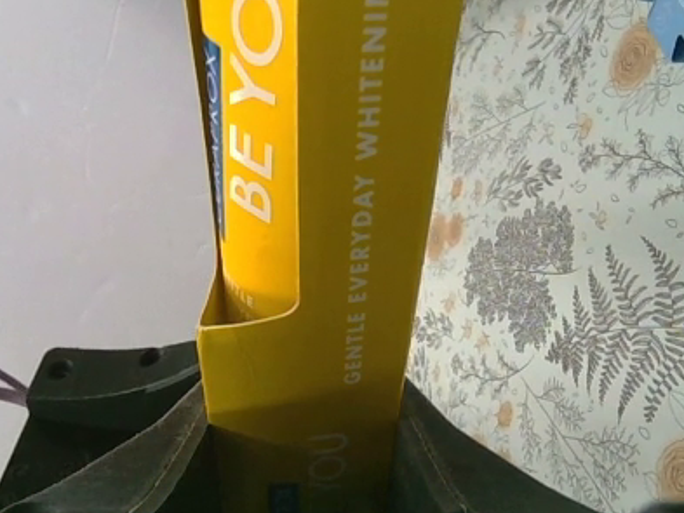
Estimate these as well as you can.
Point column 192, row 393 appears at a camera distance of 5 inches.
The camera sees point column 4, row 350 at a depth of 29 inches.
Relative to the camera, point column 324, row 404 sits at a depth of 4 inches.
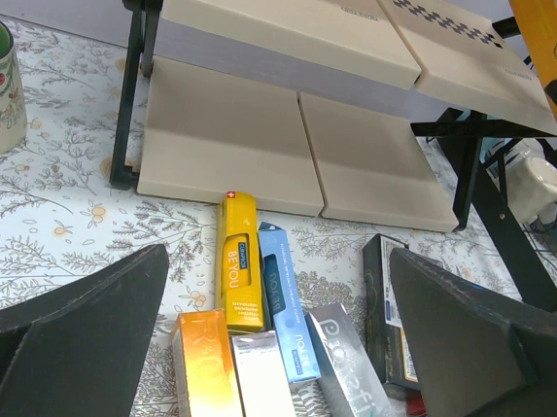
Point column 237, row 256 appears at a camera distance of 16 inches.
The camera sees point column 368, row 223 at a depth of 22 inches.
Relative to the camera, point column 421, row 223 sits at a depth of 22 inches.
